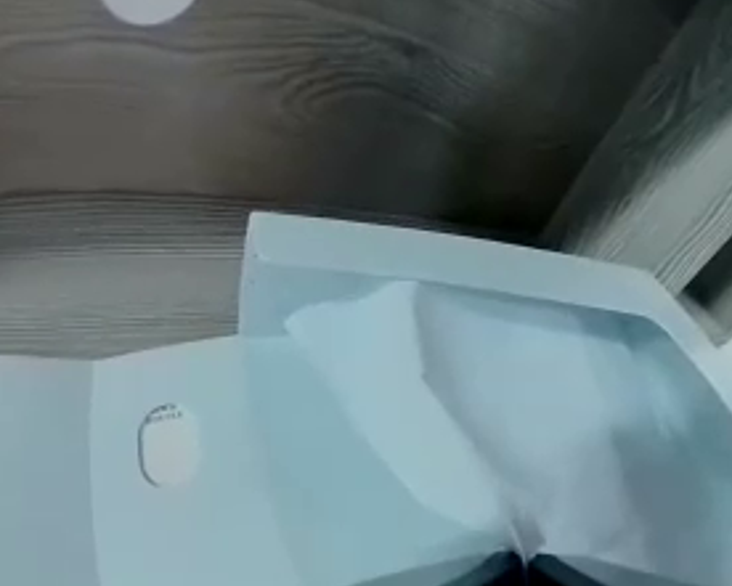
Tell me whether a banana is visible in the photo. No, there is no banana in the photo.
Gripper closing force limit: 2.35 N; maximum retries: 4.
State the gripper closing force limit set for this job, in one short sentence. The gripper closing force limit is 2.35 N.
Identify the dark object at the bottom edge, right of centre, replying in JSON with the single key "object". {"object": "gripper fingertips"}
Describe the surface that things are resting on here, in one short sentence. Things are resting on a grey-brown surface with a wood grain pattern.
I want to know how far the point at (168, 452) is from the camera. Its depth is about 13.4 centimeters.
